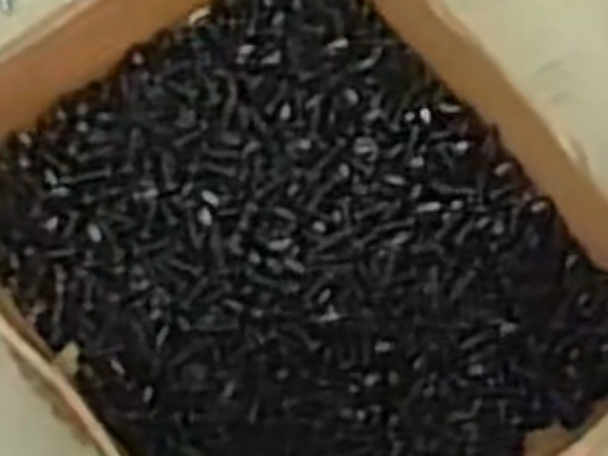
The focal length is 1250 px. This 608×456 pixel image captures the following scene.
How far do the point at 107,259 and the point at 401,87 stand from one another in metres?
0.119

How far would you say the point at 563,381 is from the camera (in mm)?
421

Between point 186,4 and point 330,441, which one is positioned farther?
point 186,4

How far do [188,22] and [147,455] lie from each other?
6.17 inches

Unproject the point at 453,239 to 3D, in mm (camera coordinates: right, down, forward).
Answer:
(51, 4, 426)

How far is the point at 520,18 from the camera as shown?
46.2 centimetres

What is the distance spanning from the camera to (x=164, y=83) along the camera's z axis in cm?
44.9

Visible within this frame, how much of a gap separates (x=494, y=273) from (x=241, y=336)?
0.290ft

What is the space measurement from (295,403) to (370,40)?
0.134 m

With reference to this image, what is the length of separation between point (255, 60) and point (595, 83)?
12.4 centimetres

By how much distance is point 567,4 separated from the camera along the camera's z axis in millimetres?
467

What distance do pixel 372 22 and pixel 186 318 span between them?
0.128 metres

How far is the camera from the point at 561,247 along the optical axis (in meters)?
0.432

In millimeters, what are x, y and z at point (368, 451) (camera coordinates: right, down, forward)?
(21, 74, 412)

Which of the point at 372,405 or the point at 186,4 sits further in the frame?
the point at 186,4

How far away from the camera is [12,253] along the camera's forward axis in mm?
433

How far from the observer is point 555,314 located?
424 millimetres

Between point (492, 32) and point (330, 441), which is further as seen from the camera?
point (492, 32)

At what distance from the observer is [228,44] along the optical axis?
1.485 ft

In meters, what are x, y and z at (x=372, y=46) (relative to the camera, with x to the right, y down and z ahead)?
(0.025, -0.065, 0.453)

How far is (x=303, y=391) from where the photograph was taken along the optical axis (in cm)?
41.6
